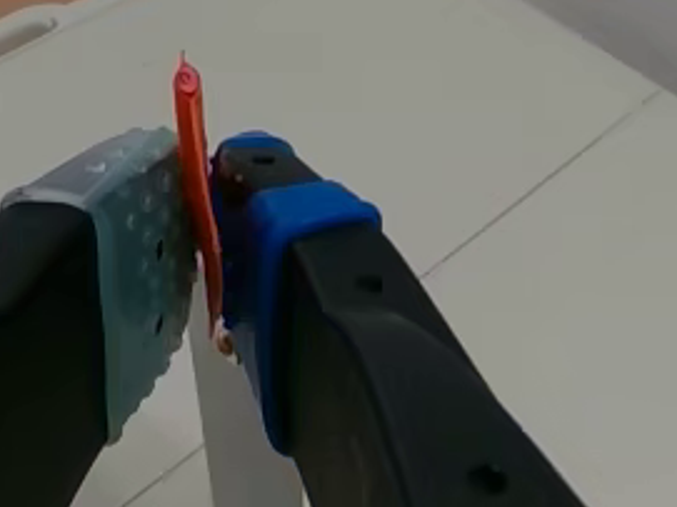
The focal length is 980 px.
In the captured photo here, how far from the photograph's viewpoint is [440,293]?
0.45m

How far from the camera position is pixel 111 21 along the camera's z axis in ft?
1.80

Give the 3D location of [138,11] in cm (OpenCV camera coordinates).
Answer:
(-11.7, -14.2, 55.7)

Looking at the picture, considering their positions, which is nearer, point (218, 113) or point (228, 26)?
point (218, 113)

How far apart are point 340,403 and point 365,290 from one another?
1.3 cm

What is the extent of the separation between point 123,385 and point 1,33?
0.49m

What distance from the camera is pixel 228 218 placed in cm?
11.7

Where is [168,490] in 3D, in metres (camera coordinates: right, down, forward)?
(-0.066, 0.091, 0.389)

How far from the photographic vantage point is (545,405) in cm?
42.2

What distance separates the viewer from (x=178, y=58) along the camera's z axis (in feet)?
1.76

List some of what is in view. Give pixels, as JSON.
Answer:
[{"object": "thin handle", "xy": [196, 141]}]

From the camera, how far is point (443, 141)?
0.51m

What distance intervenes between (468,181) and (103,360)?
15.78 inches

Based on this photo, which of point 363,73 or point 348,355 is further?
point 363,73

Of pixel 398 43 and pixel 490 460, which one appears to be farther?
pixel 398 43

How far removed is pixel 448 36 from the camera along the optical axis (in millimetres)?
558

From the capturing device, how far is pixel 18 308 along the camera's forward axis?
8.6cm

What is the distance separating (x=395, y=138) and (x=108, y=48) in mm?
170
